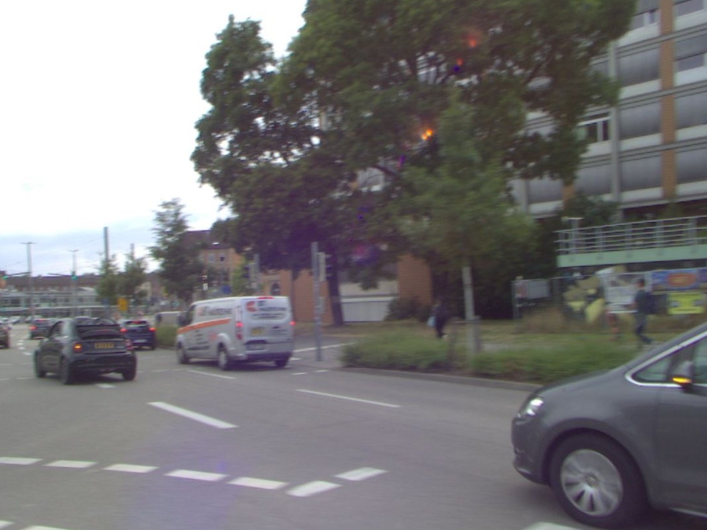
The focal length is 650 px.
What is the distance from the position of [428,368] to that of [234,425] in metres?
6.98

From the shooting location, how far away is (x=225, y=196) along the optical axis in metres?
33.6

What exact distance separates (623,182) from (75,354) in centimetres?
4473

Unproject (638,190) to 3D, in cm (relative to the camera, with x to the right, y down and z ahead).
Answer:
(2015, -504, 4899)

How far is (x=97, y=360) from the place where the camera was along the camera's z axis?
13654 millimetres

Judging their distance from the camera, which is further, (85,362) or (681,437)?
(85,362)

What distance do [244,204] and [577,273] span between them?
14114 mm

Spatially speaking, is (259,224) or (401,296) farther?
(401,296)

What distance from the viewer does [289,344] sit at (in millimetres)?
17380

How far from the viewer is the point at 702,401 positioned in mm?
4179

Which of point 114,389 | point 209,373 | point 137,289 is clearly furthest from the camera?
point 137,289

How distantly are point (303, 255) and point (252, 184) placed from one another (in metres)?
3.92

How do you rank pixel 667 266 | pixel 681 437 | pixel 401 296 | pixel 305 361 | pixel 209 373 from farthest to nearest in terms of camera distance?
1. pixel 401 296
2. pixel 667 266
3. pixel 305 361
4. pixel 209 373
5. pixel 681 437

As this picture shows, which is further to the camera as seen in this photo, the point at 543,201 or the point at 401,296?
the point at 543,201

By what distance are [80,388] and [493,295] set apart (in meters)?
29.7

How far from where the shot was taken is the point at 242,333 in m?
16.7

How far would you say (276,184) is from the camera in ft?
94.3

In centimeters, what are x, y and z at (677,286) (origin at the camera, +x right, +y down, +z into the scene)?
(974, 69, 2073)

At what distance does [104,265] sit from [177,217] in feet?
113

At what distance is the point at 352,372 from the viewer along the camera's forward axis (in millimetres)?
16307

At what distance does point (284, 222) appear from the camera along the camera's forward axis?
28.8m

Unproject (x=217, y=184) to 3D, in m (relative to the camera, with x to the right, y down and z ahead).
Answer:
(-6.92, -3.92, 32.35)

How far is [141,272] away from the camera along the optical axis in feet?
131
